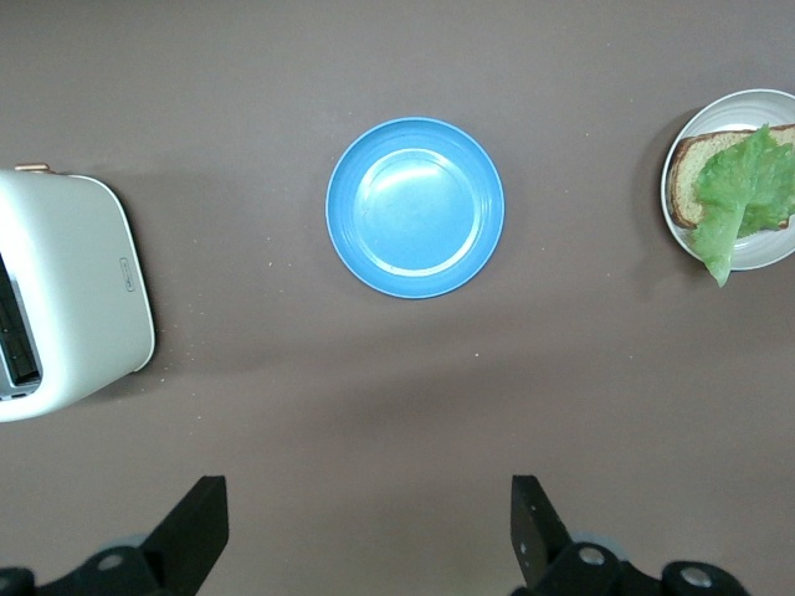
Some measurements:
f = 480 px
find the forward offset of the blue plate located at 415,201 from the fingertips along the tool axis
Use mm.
About 402 mm along the axis.
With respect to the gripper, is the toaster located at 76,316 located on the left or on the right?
Left, as far as I can tell.
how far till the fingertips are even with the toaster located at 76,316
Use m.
0.274 m more.
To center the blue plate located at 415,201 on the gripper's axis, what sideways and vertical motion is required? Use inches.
Shift 1.0 in to the right and 5.7 in up.
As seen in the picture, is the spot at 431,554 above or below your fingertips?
In the picture, the spot at 431,554 is below the fingertips.
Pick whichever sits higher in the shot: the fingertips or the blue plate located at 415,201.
The blue plate located at 415,201 is higher in the shot.
